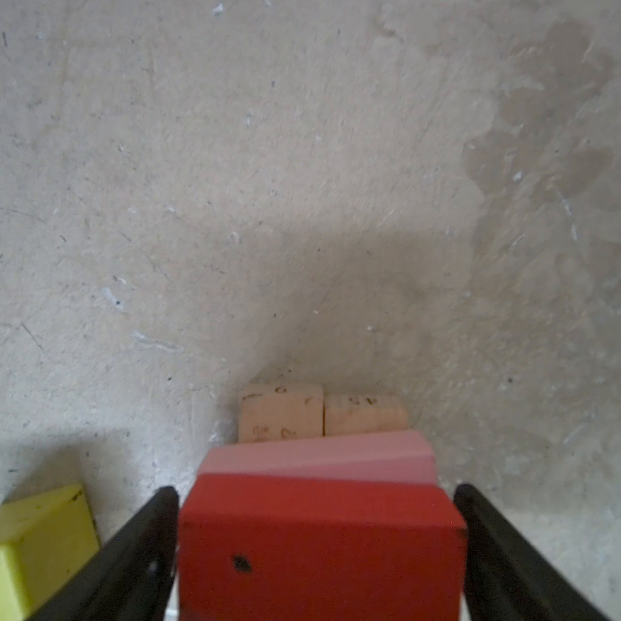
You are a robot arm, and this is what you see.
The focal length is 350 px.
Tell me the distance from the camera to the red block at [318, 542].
About 7.1 centimetres
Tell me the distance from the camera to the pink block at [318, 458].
About 8.9 centimetres
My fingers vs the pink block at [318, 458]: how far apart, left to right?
Right 0.2 centimetres
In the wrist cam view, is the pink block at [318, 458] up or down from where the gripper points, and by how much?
Up 1.6 centimetres
